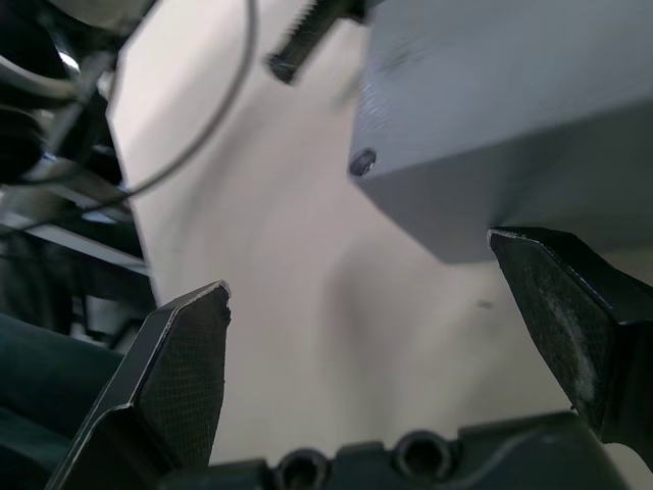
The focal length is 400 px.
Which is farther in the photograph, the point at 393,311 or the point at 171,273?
the point at 171,273

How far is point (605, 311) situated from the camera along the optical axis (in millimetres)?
61

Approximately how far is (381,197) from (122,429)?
0.208 ft

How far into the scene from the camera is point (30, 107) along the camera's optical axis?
210 mm

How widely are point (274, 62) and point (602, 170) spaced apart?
0.337 ft

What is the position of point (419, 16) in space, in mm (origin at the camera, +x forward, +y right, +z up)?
(95, 22, 54)

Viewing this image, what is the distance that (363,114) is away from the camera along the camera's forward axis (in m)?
0.09

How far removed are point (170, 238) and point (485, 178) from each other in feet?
0.64

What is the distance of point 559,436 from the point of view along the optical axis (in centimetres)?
4.5

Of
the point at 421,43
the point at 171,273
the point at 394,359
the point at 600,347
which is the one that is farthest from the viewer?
the point at 171,273

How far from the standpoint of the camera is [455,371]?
11.1cm

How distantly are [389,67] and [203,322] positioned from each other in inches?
2.78

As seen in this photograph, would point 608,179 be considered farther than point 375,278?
No

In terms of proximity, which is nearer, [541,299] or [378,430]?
[541,299]

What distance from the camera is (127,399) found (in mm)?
61

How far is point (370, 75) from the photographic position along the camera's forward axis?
0.09m

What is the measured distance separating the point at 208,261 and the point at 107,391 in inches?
5.48

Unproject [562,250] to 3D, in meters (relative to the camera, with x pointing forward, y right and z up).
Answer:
(0.073, 0.043, -0.002)

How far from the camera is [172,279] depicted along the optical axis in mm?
211

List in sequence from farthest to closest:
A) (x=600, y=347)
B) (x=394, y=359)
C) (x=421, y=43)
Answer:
(x=394, y=359), (x=421, y=43), (x=600, y=347)

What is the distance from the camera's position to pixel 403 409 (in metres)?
0.11

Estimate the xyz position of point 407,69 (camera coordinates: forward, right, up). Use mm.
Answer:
(87, 17, 37)

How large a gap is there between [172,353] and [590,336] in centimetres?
7.2
